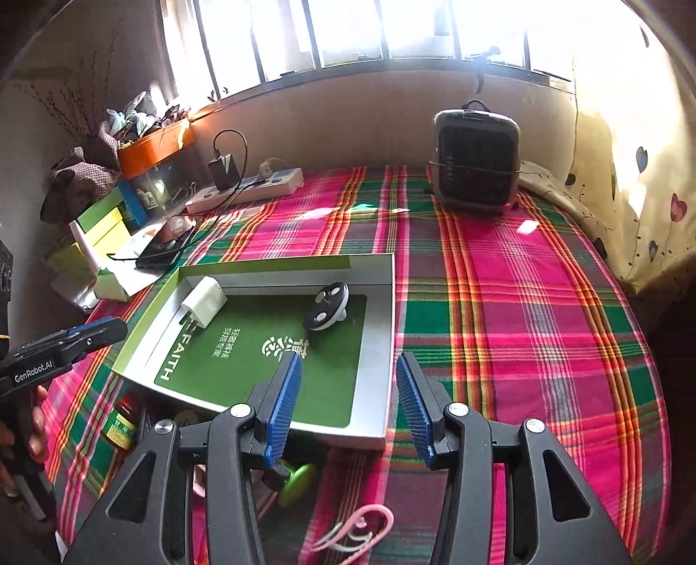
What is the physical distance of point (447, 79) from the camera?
35.1 cm

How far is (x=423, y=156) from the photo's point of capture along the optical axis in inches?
18.43

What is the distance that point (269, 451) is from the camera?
0.066 m

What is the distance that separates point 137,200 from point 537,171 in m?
0.920

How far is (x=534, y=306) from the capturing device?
197 millimetres

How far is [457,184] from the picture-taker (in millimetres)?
299

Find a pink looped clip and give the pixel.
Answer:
(361,530)

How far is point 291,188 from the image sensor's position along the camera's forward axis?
0.437m

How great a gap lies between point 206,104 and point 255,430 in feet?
2.523

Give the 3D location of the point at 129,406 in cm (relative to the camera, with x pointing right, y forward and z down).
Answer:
(-18.2, 15.4, 9.7)

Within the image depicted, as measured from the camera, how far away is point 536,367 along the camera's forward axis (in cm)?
15.7

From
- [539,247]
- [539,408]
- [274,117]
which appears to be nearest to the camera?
[539,408]

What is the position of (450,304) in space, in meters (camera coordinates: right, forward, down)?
(0.089, 0.217, 0.010)

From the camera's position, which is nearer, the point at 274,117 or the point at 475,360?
the point at 475,360

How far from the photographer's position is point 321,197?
0.409m

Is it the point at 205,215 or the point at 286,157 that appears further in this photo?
the point at 286,157

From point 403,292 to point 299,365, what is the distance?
5.70 inches

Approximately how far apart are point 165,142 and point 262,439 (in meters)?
0.695
